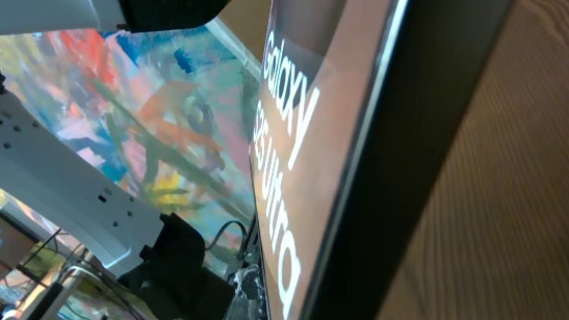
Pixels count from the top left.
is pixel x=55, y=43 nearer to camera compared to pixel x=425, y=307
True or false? false
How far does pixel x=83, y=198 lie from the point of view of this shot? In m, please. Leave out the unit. 0.296
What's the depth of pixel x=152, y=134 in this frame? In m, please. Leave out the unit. 1.095
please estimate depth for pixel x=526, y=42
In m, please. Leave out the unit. 0.426
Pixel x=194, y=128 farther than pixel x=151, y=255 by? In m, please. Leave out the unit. 0.706
